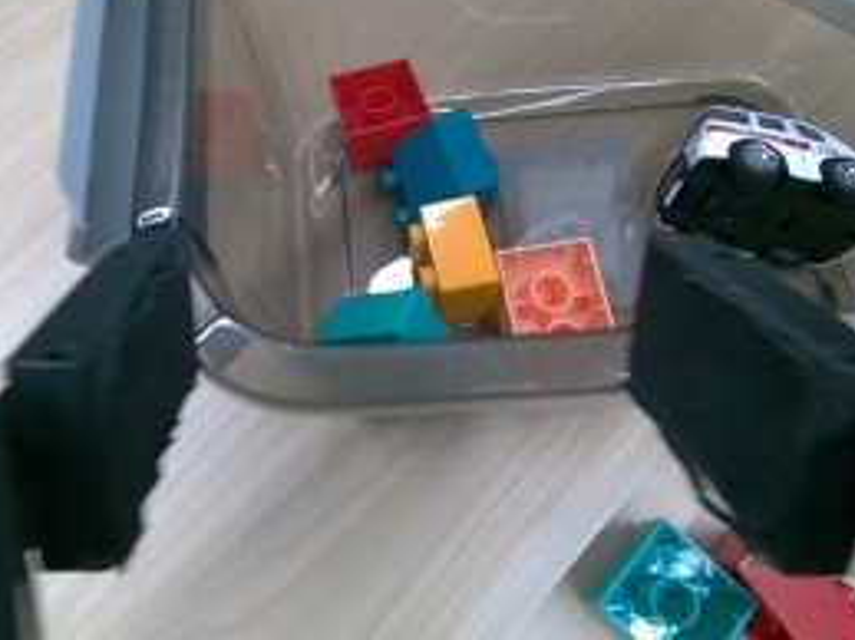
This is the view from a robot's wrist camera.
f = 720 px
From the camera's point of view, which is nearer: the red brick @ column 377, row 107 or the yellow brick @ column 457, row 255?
the yellow brick
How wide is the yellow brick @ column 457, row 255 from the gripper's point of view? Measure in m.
My estimate is 0.025m.
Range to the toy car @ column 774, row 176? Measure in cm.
It's roughly 22.2cm from the lens.
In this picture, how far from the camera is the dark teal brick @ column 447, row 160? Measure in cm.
The depth is 24.4cm.
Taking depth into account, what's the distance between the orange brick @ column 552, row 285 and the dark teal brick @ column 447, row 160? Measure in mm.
Roughly 54mm.
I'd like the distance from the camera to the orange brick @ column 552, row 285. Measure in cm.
The orange brick @ column 552, row 285 sits about 23.4cm away.
